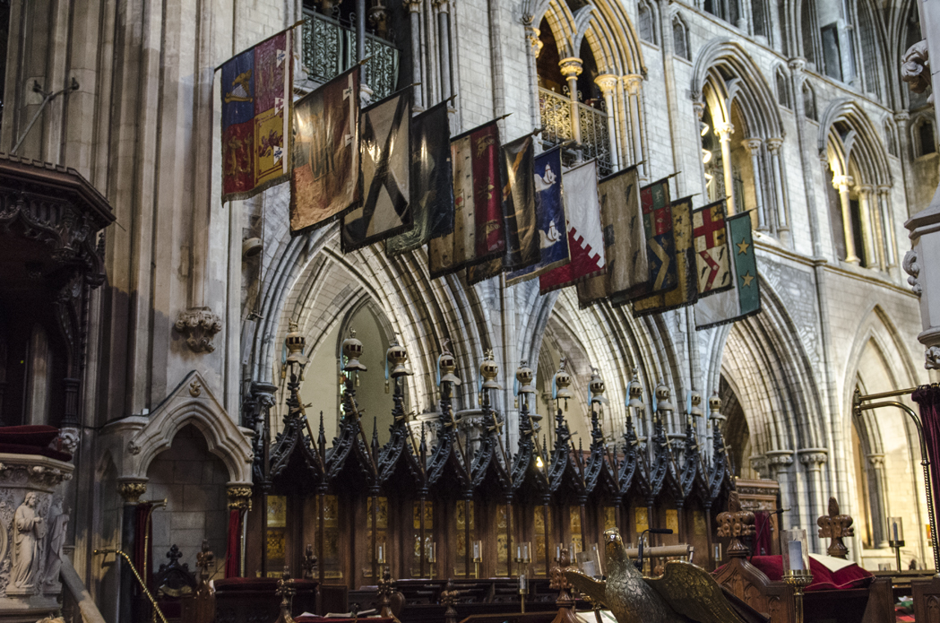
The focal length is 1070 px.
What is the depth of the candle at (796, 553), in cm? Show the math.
Opposite edges: (796, 540), (798, 570)
Actual size ≈ 17.1 cm
Size in pixels = √((798 − 796)² + (570 − 540)²) = 30 px
Depth = focal length × actual size ÷ size in pixels = 1070 × 17.1 ÷ 30 = 609.9 cm
